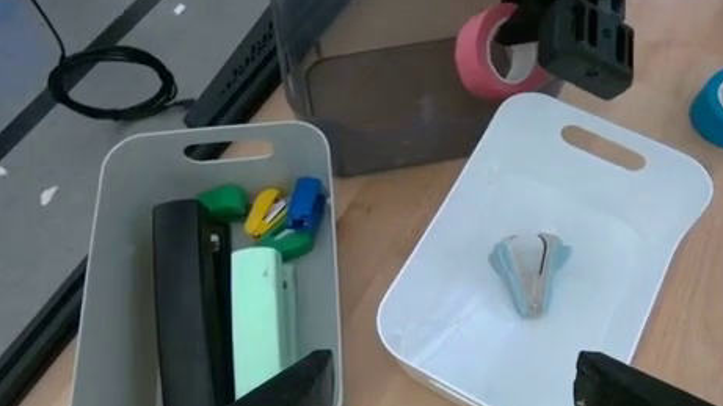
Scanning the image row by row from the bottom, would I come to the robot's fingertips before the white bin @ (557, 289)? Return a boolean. true
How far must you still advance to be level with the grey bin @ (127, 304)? approx. 18.8 cm
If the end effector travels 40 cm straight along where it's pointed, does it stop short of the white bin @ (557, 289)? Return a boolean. false
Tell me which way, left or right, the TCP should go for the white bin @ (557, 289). right
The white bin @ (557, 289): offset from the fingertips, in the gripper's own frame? 9.7 cm to the right, 7.4 cm down, 23.7 cm forward
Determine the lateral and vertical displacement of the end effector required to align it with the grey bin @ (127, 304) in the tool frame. 18.0 cm to the left, 6.5 cm down
